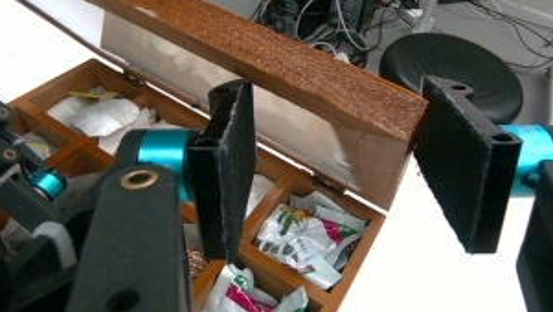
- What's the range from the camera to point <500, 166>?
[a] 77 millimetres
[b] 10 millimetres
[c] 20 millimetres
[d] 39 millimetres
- a
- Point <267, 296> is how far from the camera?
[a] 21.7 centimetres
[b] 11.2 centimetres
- a
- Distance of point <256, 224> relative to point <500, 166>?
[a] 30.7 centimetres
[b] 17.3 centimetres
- b
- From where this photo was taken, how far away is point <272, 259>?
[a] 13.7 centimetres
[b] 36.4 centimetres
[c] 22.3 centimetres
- c
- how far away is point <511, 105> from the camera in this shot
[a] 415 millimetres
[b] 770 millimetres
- b
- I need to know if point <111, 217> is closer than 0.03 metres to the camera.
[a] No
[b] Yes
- a
